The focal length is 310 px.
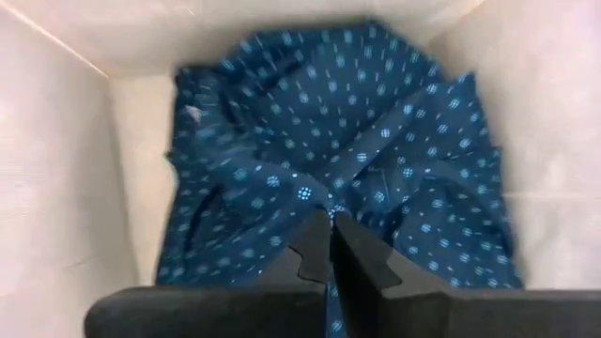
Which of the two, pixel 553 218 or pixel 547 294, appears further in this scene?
pixel 553 218

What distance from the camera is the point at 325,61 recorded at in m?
0.188

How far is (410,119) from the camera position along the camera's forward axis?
188mm

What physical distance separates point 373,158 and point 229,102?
0.316ft

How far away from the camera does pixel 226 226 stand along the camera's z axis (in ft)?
0.591

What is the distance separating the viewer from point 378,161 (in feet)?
0.617

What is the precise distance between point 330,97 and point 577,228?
15.8 cm

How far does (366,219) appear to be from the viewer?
0.183m

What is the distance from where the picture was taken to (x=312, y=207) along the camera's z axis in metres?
0.166

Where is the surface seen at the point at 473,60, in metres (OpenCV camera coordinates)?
(0.118, -0.075, 0.207)

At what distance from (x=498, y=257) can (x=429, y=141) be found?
0.086m

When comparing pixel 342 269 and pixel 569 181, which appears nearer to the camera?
pixel 342 269

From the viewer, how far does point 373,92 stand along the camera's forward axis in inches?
7.67

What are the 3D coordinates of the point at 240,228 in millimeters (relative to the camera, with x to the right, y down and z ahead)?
(-35, 34, 177)

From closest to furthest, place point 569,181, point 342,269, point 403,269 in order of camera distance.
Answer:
point 403,269, point 342,269, point 569,181

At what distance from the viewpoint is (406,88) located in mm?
199
